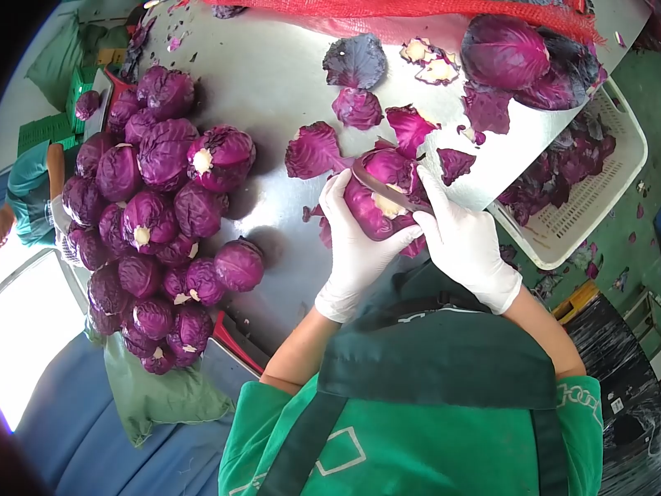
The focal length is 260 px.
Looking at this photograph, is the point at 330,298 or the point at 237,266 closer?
the point at 330,298

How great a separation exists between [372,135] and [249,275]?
0.310 metres

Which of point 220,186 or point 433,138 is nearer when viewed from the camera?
point 433,138

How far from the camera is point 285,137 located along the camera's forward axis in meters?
0.394

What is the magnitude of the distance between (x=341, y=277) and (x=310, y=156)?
0.673ft

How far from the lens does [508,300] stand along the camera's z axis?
226 mm

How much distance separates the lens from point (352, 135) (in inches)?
14.03

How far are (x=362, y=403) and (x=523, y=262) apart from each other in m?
1.247

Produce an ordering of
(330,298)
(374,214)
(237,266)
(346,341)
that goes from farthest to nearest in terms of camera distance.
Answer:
(237,266)
(330,298)
(374,214)
(346,341)

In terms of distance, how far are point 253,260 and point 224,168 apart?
17.2cm

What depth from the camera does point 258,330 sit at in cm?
60.7

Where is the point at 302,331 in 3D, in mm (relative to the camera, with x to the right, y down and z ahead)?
(-38, 109, 320)

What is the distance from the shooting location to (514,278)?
0.760 feet

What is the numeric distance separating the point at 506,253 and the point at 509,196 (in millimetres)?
484

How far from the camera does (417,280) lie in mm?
370

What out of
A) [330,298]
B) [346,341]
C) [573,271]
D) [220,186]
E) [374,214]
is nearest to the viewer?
[346,341]

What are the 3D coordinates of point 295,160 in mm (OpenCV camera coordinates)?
(-58, -138, 386)

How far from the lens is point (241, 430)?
0.668 ft

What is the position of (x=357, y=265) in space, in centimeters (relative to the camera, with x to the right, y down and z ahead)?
(3.0, 1.9, 28.5)

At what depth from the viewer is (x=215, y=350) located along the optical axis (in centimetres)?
52.1

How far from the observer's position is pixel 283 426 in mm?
173

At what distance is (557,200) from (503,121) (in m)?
0.574

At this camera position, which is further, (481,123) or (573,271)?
(573,271)
